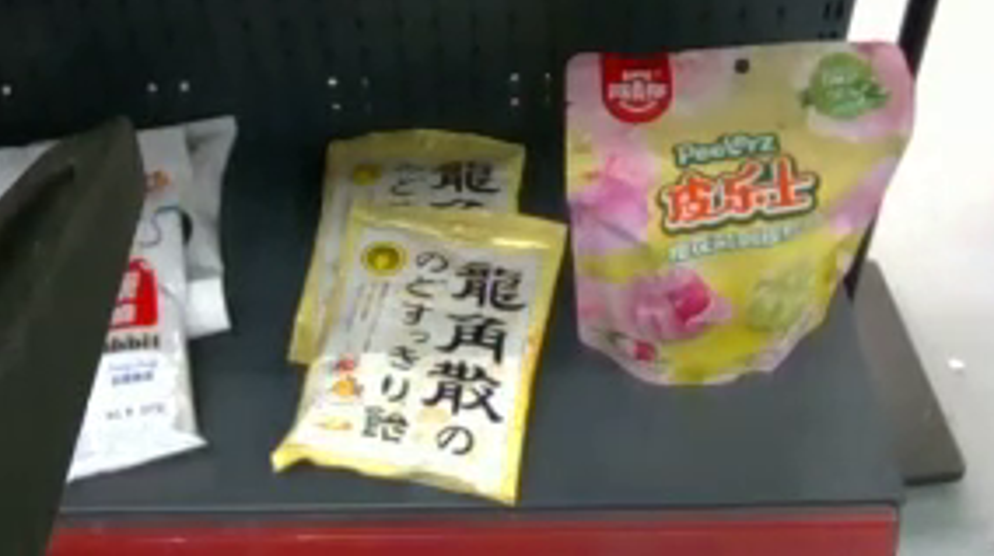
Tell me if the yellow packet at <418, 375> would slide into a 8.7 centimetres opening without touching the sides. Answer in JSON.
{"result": false}

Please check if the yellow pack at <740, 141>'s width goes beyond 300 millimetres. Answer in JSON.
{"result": false}

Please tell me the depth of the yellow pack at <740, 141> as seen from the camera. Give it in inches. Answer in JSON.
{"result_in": 22.6}

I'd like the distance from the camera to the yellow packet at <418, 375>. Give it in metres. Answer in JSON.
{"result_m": 0.643}

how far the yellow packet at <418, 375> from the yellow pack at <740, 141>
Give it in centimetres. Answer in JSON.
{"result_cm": 22.0}

